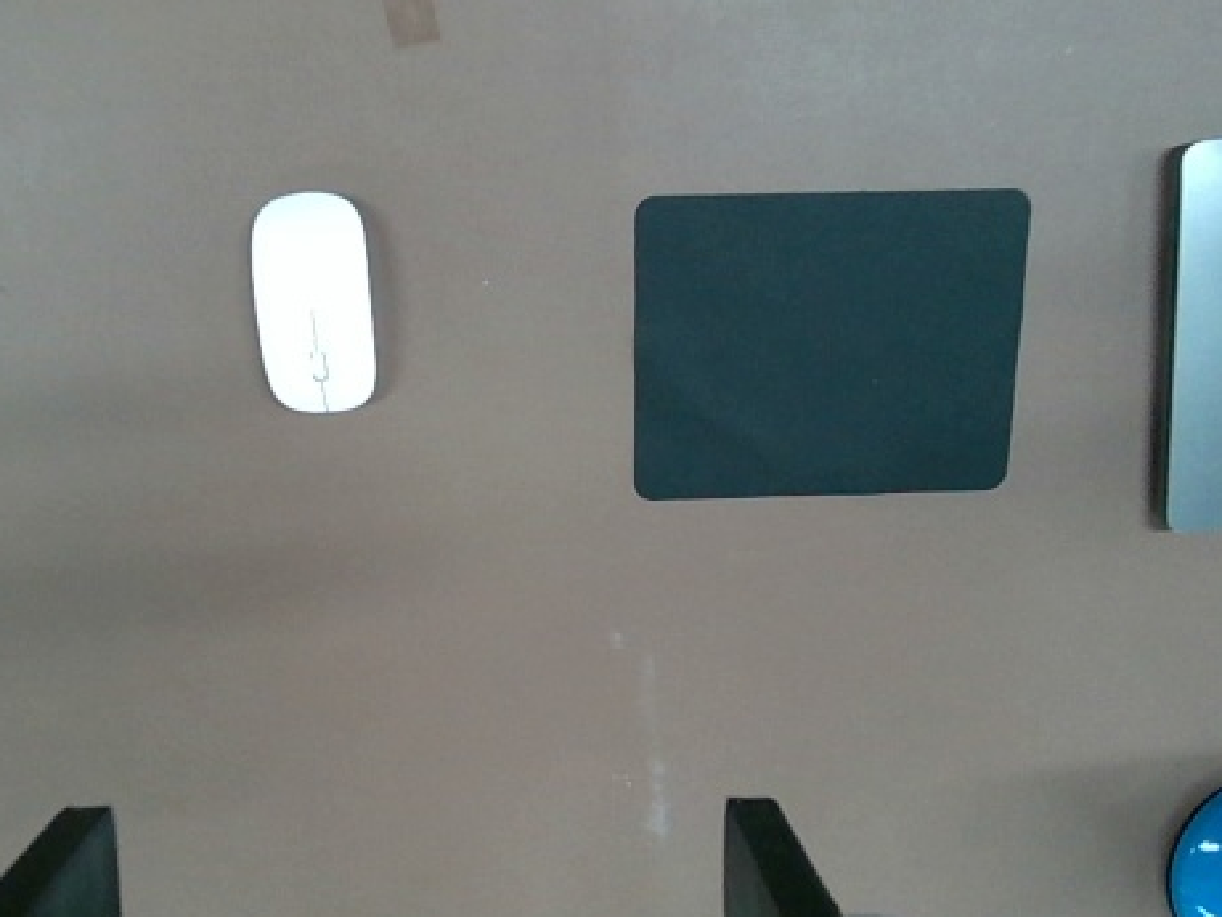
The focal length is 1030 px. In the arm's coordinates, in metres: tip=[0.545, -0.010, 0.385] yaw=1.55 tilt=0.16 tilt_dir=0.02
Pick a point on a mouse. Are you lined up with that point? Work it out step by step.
Mouse: at (308, 234)
Spot straight below the gripper: (465, 368)
Offset right in the picture: about -0.078 m
Offset up in the picture: about 0.072 m
Picture right, in the arm's axes = (cos(yaw), sin(yaw)) = (cos(1.55), sin(1.55)) = (0.021, 1.000)
Picture up, in the arm's axes = (-sin(yaw), cos(yaw)) = (-1.000, 0.021)
Move = offset right * picture right + offset up * picture up = -0.078 * (0.021, 1.000) + 0.072 * (-1.000, 0.021) = (-0.074, -0.076) m
New position = tip + move = (0.545, -0.010) + (-0.074, -0.076) = (0.471, -0.086) m
Length of the move = sqrt((-0.074)^2 + (-0.076)^2) = 0.106 m
Lined up (within 0.02 m)? 0.106 >= 0.02, so no
